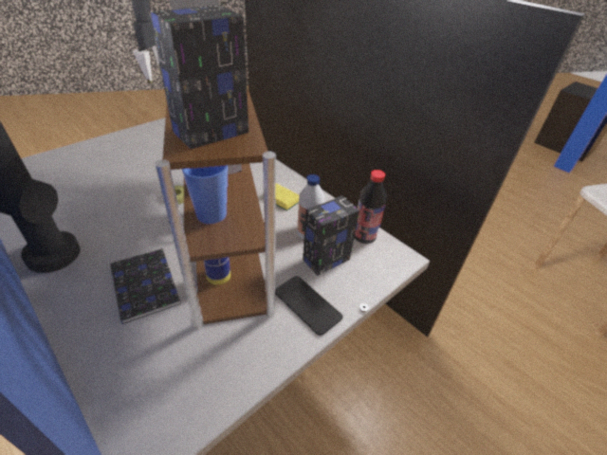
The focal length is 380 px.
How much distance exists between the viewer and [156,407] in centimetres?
66.3

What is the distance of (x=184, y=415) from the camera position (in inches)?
25.78

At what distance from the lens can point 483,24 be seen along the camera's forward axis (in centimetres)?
88.4

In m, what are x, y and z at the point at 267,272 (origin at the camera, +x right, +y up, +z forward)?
(-0.068, -0.086, 0.720)

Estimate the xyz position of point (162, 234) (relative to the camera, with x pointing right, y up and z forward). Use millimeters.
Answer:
(-369, -19, 990)

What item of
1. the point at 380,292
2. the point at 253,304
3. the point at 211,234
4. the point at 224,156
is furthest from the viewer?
the point at 380,292

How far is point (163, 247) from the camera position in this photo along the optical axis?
0.954m

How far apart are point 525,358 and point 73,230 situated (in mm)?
1608

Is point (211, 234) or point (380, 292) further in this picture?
point (380, 292)

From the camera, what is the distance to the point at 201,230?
2.330 ft

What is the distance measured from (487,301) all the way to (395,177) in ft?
2.600

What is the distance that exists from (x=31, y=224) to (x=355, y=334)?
3.712ft

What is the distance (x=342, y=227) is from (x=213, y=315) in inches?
13.27

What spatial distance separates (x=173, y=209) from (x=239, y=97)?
0.645 ft

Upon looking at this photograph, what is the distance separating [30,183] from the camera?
2.505 feet

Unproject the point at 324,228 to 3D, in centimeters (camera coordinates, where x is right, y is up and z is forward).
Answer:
(4.6, -0.3, 81.3)

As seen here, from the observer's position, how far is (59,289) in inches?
33.13

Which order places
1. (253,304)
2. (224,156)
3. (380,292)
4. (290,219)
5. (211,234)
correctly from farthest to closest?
(290,219), (380,292), (253,304), (211,234), (224,156)

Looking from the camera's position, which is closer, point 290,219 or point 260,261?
point 260,261

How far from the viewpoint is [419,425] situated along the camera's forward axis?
1251mm

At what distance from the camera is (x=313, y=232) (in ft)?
2.784

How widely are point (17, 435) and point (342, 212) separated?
25.50 inches

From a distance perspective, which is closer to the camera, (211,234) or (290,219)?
(211,234)
